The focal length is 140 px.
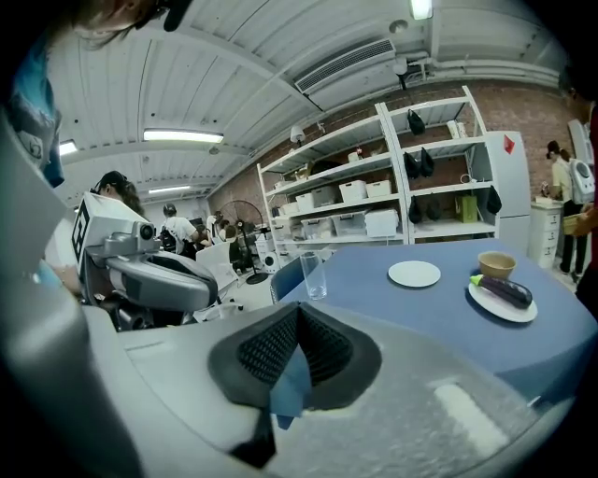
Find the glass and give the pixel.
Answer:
(311,275)

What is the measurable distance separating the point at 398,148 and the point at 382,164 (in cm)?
44.9

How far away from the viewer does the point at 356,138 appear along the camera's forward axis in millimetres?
1602

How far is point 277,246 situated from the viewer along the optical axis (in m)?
2.429

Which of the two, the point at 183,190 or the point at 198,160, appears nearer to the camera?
the point at 198,160

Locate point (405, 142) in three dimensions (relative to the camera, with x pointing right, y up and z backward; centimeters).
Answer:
(141.6, 122.3, -142.3)

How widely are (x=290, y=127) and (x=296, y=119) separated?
0.247 m

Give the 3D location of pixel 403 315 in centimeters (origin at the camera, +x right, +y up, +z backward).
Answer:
(22.1, -17.3, -23.4)

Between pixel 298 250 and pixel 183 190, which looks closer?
pixel 298 250

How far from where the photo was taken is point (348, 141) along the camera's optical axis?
5.469 feet

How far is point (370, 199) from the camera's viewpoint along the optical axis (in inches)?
54.75

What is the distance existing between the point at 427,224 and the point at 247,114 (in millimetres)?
3112

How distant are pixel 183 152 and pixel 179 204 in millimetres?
2906

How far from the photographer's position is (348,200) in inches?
61.69

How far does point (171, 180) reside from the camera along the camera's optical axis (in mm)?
3095

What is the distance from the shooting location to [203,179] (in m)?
3.847

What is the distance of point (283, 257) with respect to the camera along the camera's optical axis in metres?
2.318

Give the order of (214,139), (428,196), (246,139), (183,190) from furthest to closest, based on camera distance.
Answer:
(183,190) > (246,139) > (214,139) > (428,196)
